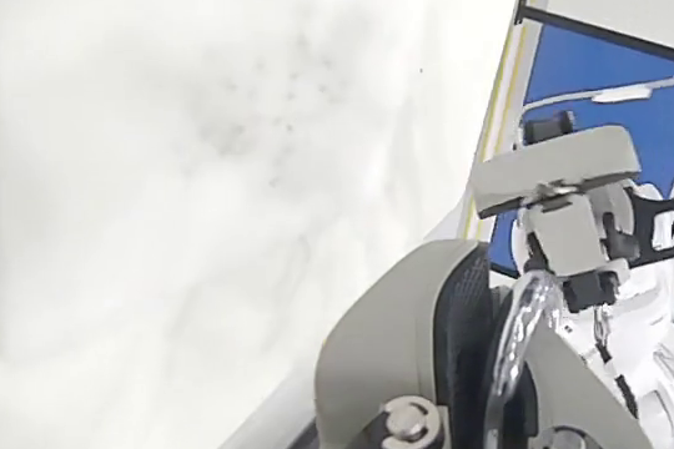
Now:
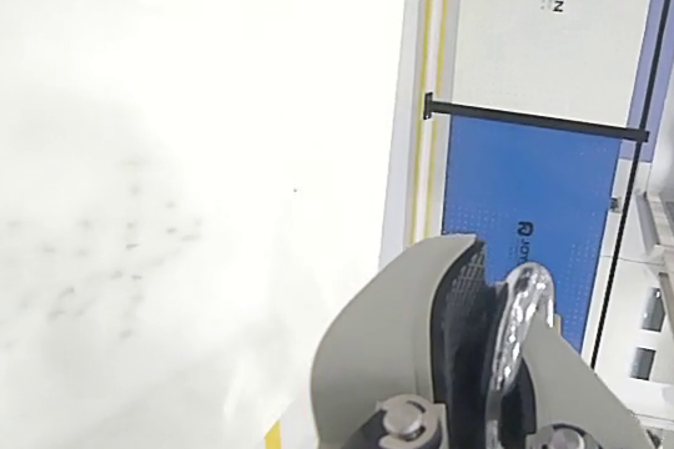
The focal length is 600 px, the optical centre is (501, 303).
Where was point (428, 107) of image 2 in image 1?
[521, 12]
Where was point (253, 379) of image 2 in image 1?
[357, 250]
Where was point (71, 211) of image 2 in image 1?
[251, 51]
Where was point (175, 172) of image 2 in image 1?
[334, 30]
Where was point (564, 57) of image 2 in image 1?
out of view
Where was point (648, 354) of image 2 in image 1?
out of view
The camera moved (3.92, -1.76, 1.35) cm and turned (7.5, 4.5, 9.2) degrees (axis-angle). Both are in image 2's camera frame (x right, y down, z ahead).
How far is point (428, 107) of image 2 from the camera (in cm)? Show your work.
Same point in image 1: (521, 12)
Lens distortion: small
Corrected for the turn = (521, 12) rotated by (-7.5, -4.5, -9.2) degrees = (436, 107)
Parallax in x = 436 − 428 = 8 px, too small to triangulate
Estimated depth ≈ 338.4 cm
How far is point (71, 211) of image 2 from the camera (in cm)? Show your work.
Same point in image 1: (251, 51)
Lens distortion: too large to triangulate
Estimated depth ≈ 25.1 cm
